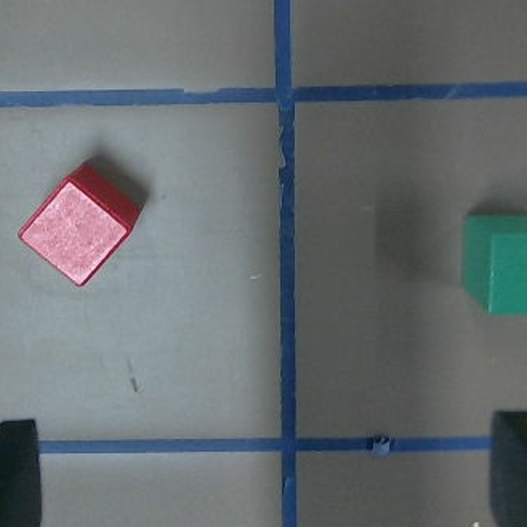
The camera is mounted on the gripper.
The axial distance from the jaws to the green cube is 249 mm.
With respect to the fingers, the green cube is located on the right.
